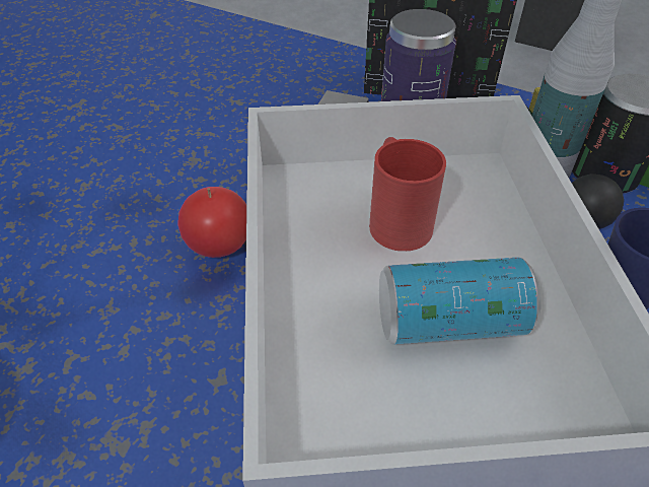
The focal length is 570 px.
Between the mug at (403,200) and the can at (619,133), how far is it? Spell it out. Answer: Twenty-four centimetres.
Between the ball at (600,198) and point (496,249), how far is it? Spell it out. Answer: Eleven centimetres.
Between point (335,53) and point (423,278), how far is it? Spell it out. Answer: Fifty-one centimetres.
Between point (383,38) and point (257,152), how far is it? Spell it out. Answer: Twenty-seven centimetres.
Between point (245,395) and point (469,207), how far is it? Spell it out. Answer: Thirty-four centimetres.
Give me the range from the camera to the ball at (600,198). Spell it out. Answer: Fifty-five centimetres.
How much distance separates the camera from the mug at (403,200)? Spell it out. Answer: Fifty-two centimetres.
